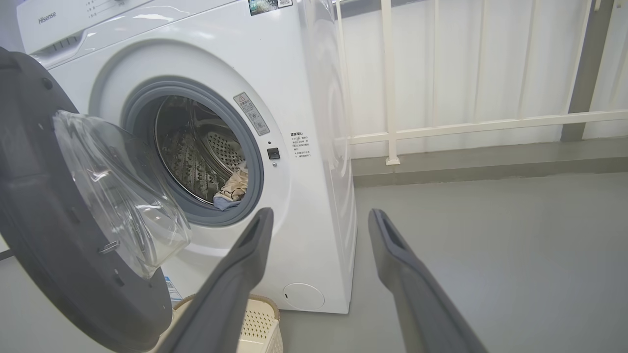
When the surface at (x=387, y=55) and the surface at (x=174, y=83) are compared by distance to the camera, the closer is the surface at (x=174, y=83).
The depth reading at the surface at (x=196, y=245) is 62.7cm.
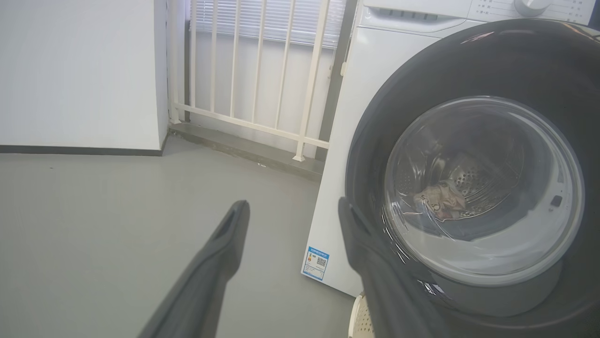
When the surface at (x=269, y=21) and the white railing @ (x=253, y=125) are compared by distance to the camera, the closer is the surface at (x=269, y=21).
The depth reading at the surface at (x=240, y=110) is 160.9cm.
